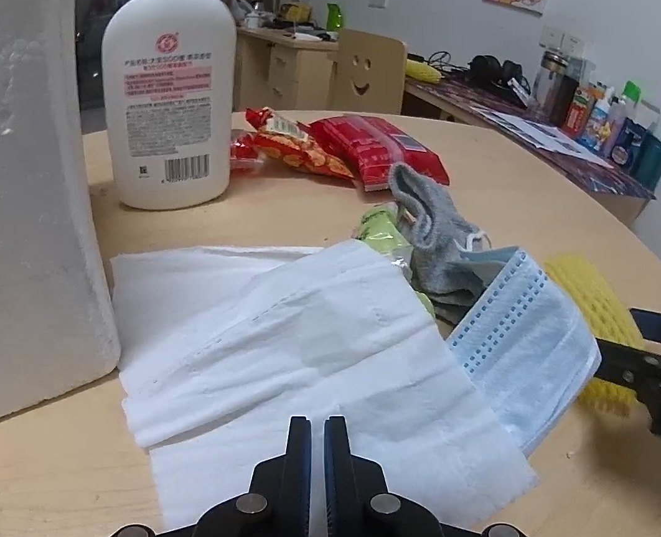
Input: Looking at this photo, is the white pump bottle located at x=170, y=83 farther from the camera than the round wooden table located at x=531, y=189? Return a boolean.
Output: false
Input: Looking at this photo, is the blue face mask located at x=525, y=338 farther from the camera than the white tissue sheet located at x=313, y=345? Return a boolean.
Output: false
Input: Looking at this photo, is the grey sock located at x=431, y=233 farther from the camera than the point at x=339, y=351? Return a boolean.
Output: true
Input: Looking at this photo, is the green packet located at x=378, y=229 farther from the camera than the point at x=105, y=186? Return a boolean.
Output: false
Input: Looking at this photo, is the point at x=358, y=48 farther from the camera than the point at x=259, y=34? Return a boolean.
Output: false
